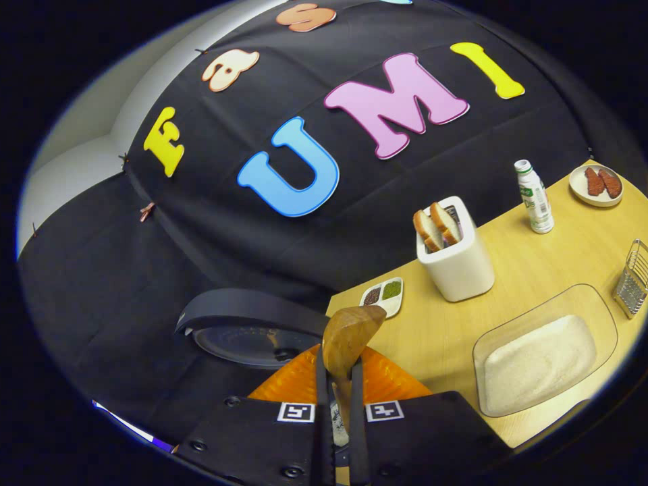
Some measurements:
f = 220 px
how far away is the white toaster located at 454,256 from the camera in this shot
Give it in m.
0.341 meters

I'm wondering how far the wooden table located at 430,337 is from the small divided dish located at 382,296. Give it in m.
0.237 meters

The wooden table located at 430,337 and the small divided dish located at 382,296: which is further from the camera?
the small divided dish

How much farther from the viewer is the point at 446,142 than the point at 366,362? Give it in m.
0.398 meters

Depth estimate for the point at 280,193, please. Give it in m.
0.714 meters

Judge whether the point at 240,205 lies more than 1 meter away from the camera.
no

Using depth, how far is the point at 503,281 from the white toaster located at 454,256? Give it in m.
0.176 meters

